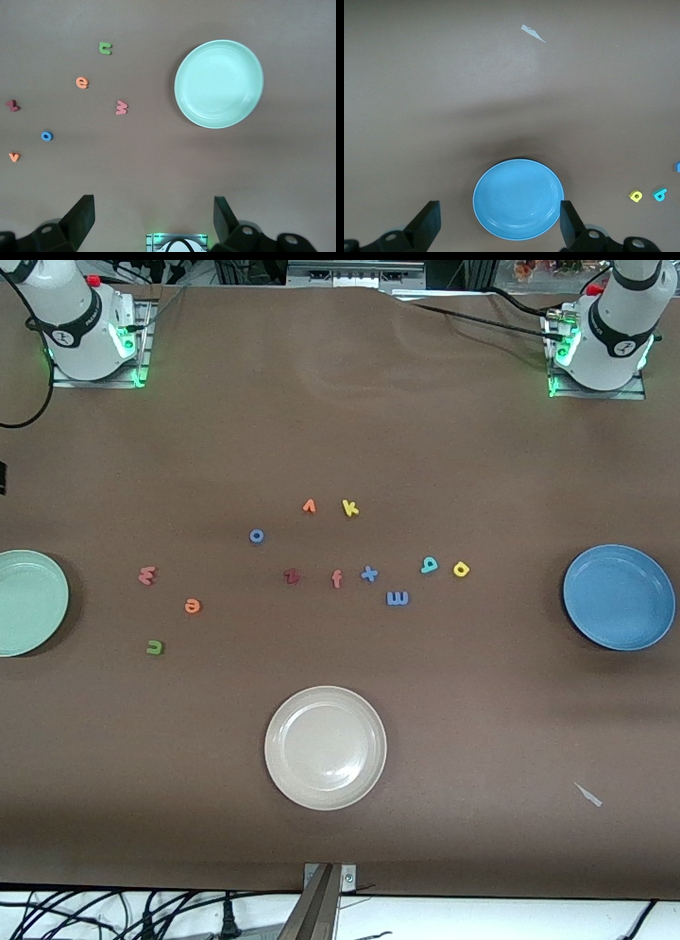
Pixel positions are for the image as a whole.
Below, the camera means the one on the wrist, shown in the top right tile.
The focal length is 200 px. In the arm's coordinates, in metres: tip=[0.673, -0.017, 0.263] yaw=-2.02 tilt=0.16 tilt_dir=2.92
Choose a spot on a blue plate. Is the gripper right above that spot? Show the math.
Blue plate: pixel (518, 198)
Going straight down, the gripper lands at: (503, 126)
Offset right in the picture ~ 0.029 m
Offset up in the picture ~ -0.165 m
Picture right, in the arm's axes = (cos(yaw), sin(yaw)) = (cos(-2.02), sin(-2.02)) = (-0.434, -0.901)
Picture up, in the arm's axes = (-sin(yaw), cos(yaw)) = (0.901, -0.434)
Move = offset right * picture right + offset up * picture up = 0.029 * (-0.434, -0.901) + (-0.165) * (0.901, -0.434) = (-0.161, 0.045) m
New position = tip + move = (0.673, -0.017) + (-0.161, 0.045) = (0.512, 0.028) m
Distance to move = sqrt((-0.161)**2 + 0.045**2) = 0.167 m
Lined up (within 0.02 m)? 0.167 >= 0.02, so no
